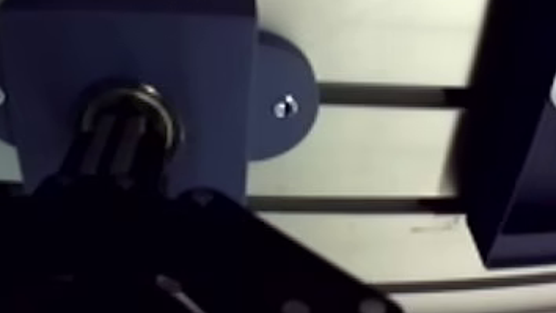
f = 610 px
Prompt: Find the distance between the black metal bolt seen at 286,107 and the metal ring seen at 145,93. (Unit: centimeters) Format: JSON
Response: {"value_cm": 4.9}

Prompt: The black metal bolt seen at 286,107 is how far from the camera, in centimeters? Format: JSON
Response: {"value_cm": 19.7}

